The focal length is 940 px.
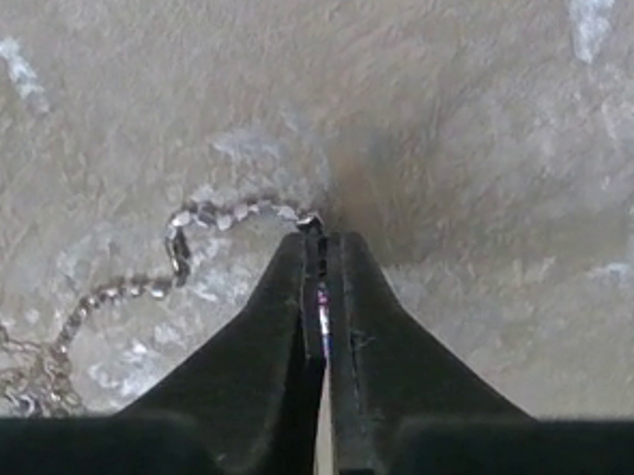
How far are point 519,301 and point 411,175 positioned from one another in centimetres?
2.9

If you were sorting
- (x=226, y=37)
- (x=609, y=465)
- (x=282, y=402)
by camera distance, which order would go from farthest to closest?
(x=226, y=37)
(x=282, y=402)
(x=609, y=465)

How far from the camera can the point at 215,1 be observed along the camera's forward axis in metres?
0.136

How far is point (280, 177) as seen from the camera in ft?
0.488

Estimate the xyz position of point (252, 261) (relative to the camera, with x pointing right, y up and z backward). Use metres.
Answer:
(-0.011, -0.004, -0.156)

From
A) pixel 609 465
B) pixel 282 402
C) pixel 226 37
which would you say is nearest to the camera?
pixel 609 465

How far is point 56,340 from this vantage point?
16.6 cm

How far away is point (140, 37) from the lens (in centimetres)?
14.0

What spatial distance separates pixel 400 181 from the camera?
14.7 cm

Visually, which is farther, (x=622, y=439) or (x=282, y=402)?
(x=282, y=402)

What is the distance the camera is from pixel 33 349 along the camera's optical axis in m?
0.167

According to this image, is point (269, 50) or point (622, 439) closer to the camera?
point (622, 439)

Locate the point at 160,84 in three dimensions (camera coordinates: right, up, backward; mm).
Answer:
(-24, 24, -143)

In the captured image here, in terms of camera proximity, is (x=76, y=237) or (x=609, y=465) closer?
(x=609, y=465)

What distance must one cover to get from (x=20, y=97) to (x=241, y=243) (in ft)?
0.138

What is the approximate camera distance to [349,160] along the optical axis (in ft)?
0.480

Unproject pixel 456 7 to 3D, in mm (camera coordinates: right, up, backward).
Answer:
(20, 34, -134)

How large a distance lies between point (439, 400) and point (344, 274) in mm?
41

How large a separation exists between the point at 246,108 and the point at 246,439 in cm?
7.9

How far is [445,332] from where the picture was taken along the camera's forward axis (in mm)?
160

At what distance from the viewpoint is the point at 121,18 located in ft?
0.454

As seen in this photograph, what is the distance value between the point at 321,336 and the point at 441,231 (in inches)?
2.03

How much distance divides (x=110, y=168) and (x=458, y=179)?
0.182 ft
